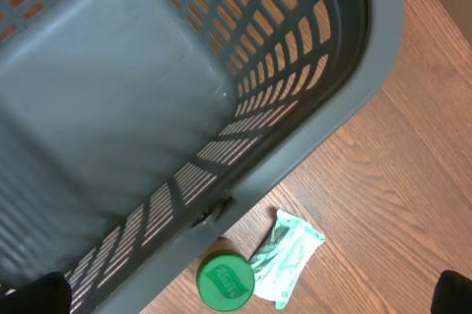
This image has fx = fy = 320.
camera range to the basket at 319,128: 6.6 inches.
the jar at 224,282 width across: 2.6 inches.
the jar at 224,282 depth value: 14.2 inches.
